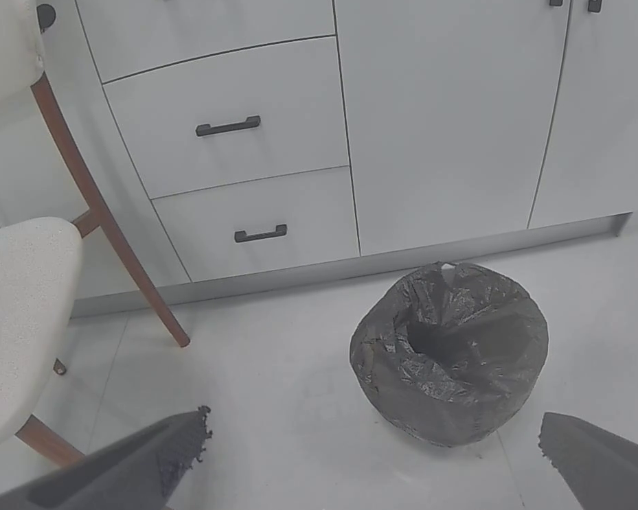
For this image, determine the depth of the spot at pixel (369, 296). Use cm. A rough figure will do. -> Maybe 83 cm.
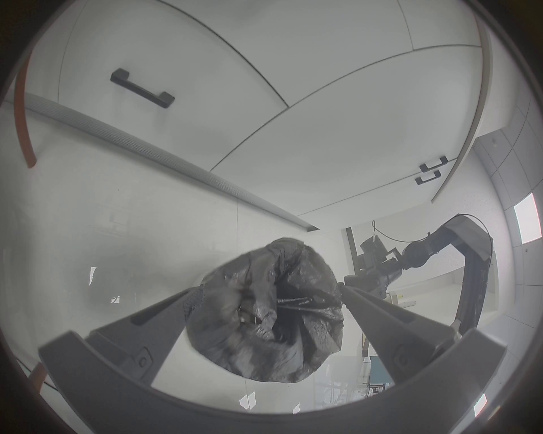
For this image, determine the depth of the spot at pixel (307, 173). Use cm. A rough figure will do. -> Maybe 36 cm.
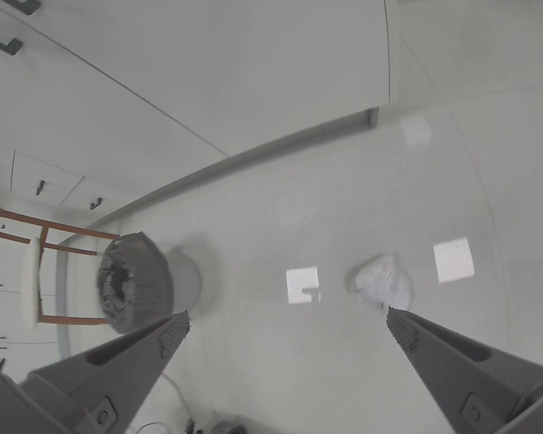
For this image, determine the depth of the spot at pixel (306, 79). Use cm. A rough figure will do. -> Maybe 30 cm.
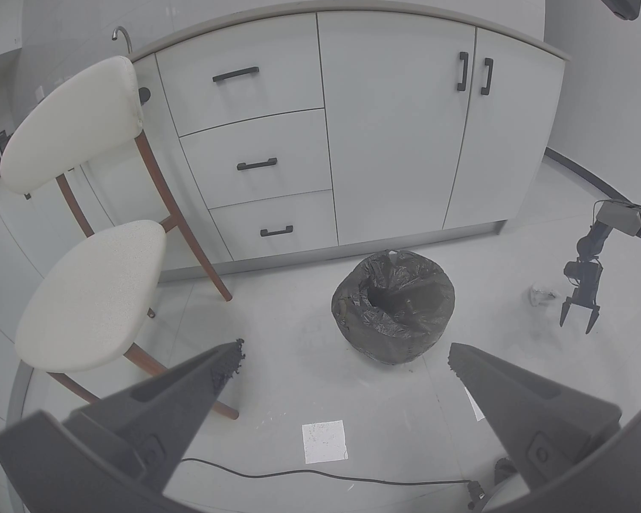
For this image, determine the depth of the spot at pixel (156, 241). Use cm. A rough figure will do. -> Maybe 40 cm.
